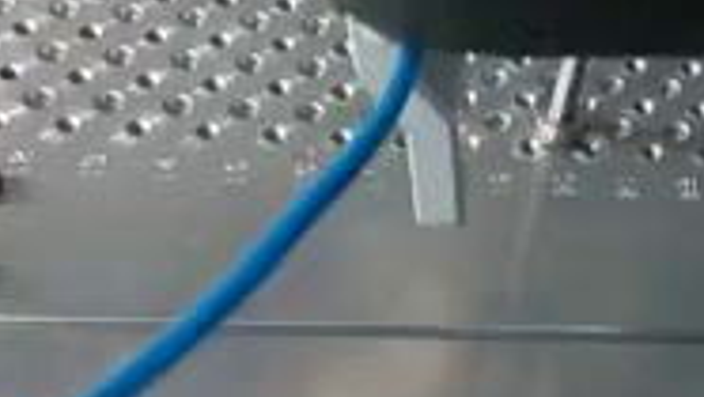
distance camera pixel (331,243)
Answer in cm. approx. 33.6 cm
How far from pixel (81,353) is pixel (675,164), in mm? approx. 185 mm
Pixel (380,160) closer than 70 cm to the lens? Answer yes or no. yes
